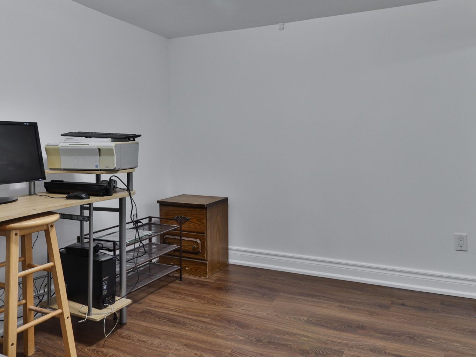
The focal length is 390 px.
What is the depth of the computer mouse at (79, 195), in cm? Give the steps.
Edges: (65, 197), (90, 196)
Actual size ≈ 13.6 cm
Size in pixels = √((90 − 65)² + (197 − 196)²) = 25 px
Depth = focal length × actual size ÷ size in pixels = 390 × 13.6 ÷ 25 = 212.2 cm
